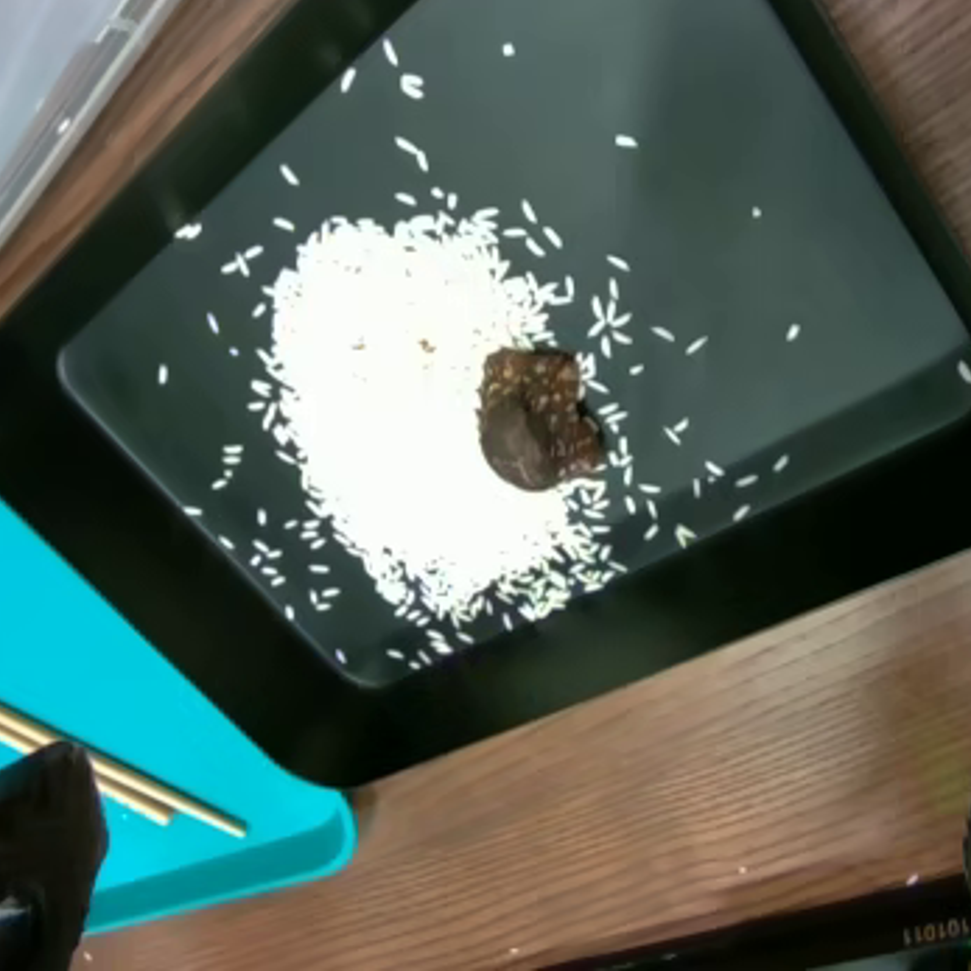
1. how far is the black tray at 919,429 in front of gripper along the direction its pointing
Around 15.5 cm
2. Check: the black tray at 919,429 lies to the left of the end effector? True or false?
False
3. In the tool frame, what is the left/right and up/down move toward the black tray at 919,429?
Right: 10.4 cm, down: 2.2 cm
